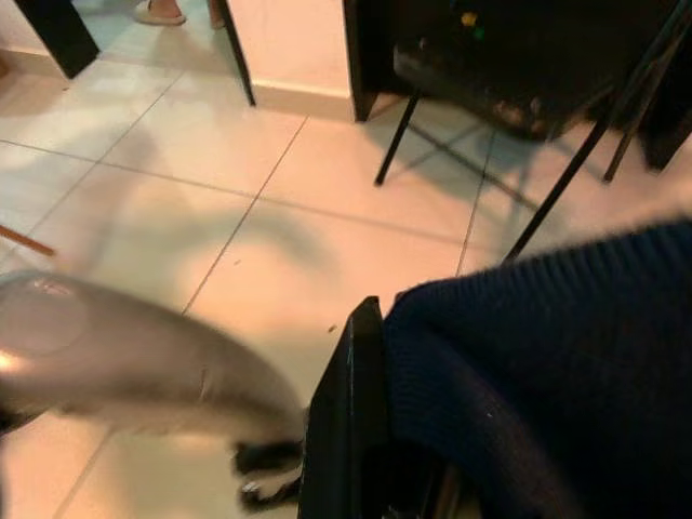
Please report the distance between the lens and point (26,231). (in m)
Around 1.095m.
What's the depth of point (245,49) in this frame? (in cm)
The depth is 120.2cm.
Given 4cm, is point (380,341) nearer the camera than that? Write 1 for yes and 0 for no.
0
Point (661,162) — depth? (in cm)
101.6cm from the camera.
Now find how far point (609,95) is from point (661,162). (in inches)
Around 16.5in.
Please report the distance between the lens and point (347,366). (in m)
That's 0.075m.
